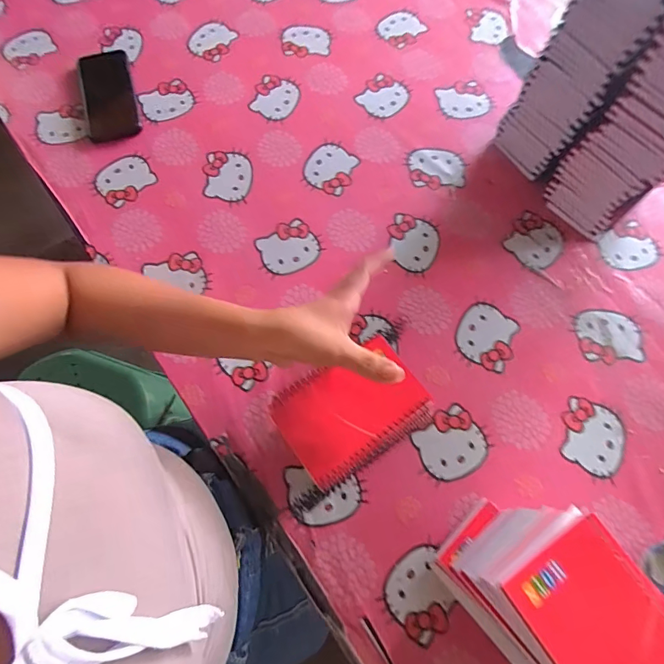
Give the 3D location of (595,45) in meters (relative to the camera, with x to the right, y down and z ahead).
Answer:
(0.280, -0.305, 0.435)

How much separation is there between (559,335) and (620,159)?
0.689 ft

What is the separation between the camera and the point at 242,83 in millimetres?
645

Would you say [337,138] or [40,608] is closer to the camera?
[40,608]

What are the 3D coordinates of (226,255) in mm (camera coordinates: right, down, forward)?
(-139, -101, 541)

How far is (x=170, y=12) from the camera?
70.1cm

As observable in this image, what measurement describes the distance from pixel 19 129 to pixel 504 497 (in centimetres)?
83.5

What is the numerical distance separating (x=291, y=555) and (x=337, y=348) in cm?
24.9

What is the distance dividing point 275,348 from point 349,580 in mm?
263

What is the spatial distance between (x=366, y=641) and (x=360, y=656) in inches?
0.53

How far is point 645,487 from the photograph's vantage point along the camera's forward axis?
17.96 inches

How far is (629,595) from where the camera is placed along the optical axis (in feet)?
0.87

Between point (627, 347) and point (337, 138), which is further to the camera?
point (337, 138)

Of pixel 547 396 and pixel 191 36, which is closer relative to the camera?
pixel 547 396

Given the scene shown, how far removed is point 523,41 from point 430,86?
0.610 ft

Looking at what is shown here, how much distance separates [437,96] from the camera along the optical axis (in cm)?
63.9

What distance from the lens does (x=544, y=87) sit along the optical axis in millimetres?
492

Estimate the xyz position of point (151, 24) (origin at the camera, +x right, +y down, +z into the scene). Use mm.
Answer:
(-302, -516, 685)

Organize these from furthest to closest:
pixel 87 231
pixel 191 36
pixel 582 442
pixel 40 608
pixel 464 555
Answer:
pixel 191 36
pixel 87 231
pixel 582 442
pixel 464 555
pixel 40 608

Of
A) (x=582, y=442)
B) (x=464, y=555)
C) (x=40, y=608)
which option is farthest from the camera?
(x=582, y=442)

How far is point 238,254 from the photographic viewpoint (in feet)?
1.78

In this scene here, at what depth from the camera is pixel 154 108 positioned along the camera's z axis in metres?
0.63

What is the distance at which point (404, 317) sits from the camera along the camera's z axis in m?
0.52
